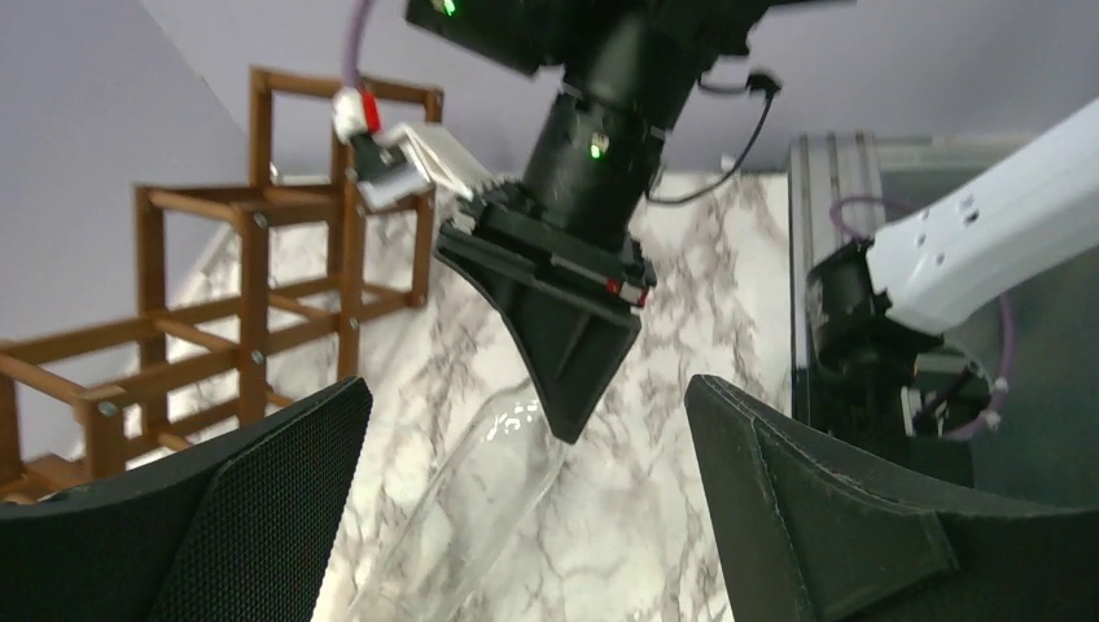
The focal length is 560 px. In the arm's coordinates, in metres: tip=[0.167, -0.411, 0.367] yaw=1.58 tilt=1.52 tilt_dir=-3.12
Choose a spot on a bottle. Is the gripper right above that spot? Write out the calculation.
Bottle: at (506, 460)
Where the gripper would land: (634, 612)
Offset right in the picture ≈ -0.054 m
Offset up in the picture ≈ 0.052 m
Picture right, in the arm's axes = (cos(yaw), sin(yaw)) = (cos(1.58), sin(1.58)) = (-0.009, 1.000)
Picture up, in the arm's axes = (-sin(yaw), cos(yaw)) = (-1.000, -0.009)
Move = offset right · picture right + offset up · picture up = -0.054 · (-0.009, 1.000) + 0.052 · (-1.000, -0.009) = (-0.052, -0.054) m
Goal = tip + move = (0.167, -0.411) + (-0.052, -0.054) = (0.115, -0.465) m
Distance to move = √((-0.052)² + (-0.054)²) = 0.075 m
Lined up (within 0.02 m)? 0.075 ≥ 0.02, so no
